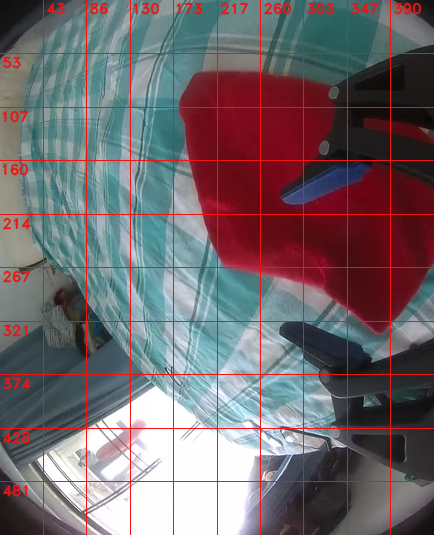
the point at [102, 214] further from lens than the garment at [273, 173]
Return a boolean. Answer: true
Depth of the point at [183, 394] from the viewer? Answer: 0.719 m
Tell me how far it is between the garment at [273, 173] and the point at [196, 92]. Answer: 0.123 m
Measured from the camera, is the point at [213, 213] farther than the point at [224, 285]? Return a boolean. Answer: false
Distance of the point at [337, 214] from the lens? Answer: 0.148 m
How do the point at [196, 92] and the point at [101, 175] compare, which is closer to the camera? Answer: the point at [196, 92]
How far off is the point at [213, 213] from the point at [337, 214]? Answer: 0.126 m
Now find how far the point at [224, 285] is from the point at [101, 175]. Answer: 0.397 m
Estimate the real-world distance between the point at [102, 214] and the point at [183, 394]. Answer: 0.738 m
